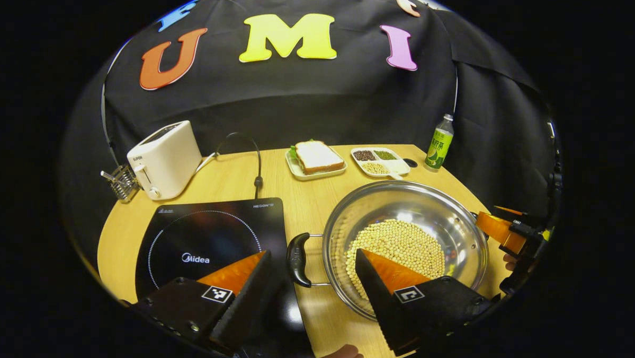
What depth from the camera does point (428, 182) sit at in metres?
0.40

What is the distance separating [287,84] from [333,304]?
2.250 feet

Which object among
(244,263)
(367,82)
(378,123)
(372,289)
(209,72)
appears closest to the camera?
(372,289)

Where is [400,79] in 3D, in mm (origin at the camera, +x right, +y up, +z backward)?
(358, 487, -548)

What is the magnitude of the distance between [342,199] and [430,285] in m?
0.17

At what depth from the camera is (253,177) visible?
42.2 centimetres

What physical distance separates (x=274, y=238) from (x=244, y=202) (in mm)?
98

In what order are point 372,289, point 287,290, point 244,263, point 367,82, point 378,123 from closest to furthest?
point 372,289 → point 244,263 → point 287,290 → point 367,82 → point 378,123

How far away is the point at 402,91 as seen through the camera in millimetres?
586

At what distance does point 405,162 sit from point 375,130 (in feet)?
0.94

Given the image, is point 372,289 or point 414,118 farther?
point 414,118

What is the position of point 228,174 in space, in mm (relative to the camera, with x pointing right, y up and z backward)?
(-251, 14, -432)

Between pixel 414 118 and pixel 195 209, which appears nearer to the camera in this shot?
pixel 195 209

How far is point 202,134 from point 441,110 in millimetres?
1151

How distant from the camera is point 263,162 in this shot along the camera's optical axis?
1.614 ft

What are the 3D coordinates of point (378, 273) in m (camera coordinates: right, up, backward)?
(0.044, -0.077, -0.099)

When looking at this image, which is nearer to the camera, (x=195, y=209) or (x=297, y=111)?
(x=195, y=209)

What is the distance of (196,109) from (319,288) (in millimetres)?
711

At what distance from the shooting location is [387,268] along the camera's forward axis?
0.10m

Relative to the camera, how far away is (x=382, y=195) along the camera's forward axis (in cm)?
26.6

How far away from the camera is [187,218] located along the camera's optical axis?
22.2 centimetres

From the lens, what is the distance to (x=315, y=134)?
0.66 meters

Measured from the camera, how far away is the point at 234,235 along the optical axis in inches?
8.30
